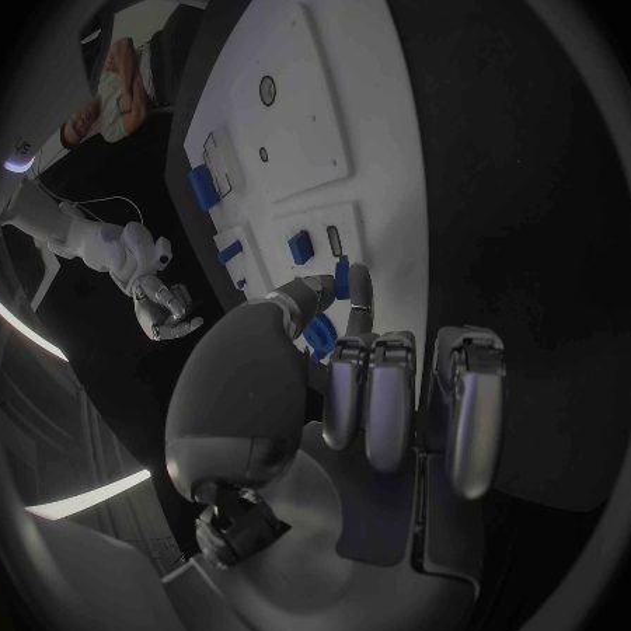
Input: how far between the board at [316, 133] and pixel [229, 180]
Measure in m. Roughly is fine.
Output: Roughly 0.13 m in a straight line.
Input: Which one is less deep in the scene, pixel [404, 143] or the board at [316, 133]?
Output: Looks like pixel [404, 143].
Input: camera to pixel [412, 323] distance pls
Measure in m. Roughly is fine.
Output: I'd estimate 0.16 m.
